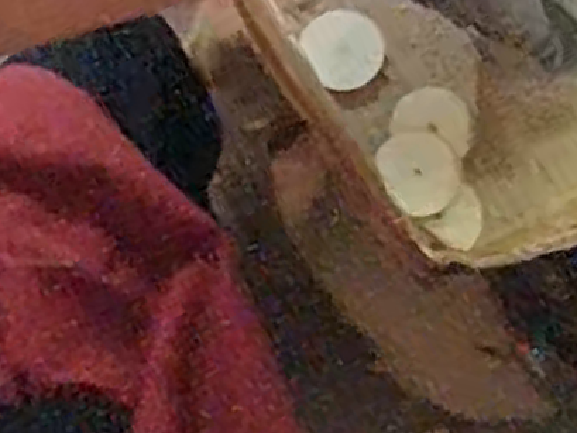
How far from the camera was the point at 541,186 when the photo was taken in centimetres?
51.5

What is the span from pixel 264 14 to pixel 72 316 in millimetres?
190

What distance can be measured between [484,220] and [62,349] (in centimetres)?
22.4

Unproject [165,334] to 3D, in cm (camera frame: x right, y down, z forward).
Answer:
(-6.3, 6.0, 54.8)

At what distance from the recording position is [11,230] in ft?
1.849

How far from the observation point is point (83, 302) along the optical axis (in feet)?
1.833

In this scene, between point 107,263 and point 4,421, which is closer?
point 4,421

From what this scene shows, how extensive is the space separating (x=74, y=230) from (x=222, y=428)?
135mm

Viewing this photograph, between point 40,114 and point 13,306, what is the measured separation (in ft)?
0.378

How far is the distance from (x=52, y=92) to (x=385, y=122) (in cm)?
20.9

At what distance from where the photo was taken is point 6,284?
55.6cm

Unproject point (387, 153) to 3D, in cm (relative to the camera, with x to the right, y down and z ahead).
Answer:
(4.9, -3.1, 51.2)

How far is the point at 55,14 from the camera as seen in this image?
1.304 ft

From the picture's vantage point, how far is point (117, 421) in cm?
52.2

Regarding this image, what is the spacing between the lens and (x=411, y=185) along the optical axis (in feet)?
1.662

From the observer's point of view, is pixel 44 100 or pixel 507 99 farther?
pixel 44 100

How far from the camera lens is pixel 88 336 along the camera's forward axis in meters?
0.553

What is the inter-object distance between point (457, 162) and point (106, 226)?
19.4 centimetres

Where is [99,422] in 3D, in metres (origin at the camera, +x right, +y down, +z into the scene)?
(-0.090, 0.098, 0.520)

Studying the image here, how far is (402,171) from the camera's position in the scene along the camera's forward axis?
0.509m
